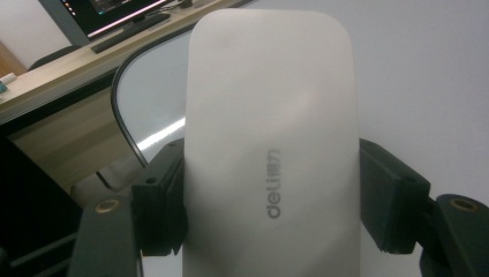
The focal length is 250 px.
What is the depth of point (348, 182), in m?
0.086
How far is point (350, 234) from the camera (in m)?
0.083
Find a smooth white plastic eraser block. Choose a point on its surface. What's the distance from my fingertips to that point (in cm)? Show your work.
Where the fingertips would meet: at (266, 155), depth: about 11.4 cm
Smooth white plastic eraser block: at (271, 132), depth: about 8.8 cm
Forward = object depth - fingertip depth = 8.8 - 11.4 = -2.6 cm
Right of the fingertips: about 0.0 cm
Down from the fingertips: about -1.0 cm
Straight-line distance = sqrt(forward^2 + right^2 + down^2) = sqrt((-2.6)^2 + 0.0^2 + (-1.0)^2) = 2.8 cm
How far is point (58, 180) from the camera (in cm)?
123.7
